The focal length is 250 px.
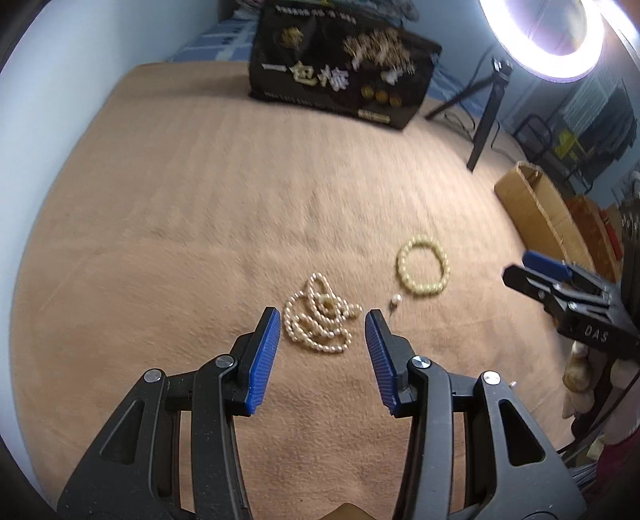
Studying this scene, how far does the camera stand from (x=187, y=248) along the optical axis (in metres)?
0.17

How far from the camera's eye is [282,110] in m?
0.28

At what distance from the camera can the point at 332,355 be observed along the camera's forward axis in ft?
0.53

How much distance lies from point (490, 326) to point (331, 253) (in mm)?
183

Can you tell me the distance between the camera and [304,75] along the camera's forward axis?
0.835 feet

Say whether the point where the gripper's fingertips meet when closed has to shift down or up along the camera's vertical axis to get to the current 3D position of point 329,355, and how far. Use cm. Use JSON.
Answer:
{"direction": "down", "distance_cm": 3.7}

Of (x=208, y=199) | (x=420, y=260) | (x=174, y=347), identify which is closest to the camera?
(x=174, y=347)

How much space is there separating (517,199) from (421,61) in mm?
239

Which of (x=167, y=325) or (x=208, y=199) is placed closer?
(x=167, y=325)

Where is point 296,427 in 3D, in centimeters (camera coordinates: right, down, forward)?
(-1.6, 11.7, 13.4)

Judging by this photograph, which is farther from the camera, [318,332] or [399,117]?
[399,117]

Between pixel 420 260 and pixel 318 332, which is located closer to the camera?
pixel 318 332

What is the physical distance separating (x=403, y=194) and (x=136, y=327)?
0.912 feet

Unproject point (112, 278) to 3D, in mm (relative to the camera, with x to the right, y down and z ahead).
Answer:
(-163, 20, 141)

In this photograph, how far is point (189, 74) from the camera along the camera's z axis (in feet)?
0.93

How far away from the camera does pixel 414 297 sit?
0.20m

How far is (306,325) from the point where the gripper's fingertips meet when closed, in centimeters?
4.1

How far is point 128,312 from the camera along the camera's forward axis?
0.14m

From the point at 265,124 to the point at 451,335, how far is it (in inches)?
11.66

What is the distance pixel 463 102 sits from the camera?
0.56 metres

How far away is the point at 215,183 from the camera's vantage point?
0.20 m

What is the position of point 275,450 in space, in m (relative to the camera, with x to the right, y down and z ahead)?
(-0.030, 0.132, 0.123)

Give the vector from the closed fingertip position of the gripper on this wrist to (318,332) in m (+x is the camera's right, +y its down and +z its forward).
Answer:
(-0.001, 0.021, 0.035)

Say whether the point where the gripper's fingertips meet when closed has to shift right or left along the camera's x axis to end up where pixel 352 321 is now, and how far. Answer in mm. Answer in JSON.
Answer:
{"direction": "right", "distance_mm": 24}

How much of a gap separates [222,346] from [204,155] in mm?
181

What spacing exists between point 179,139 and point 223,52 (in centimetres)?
37.9

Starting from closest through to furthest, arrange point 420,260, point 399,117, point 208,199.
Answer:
point 208,199 < point 420,260 < point 399,117
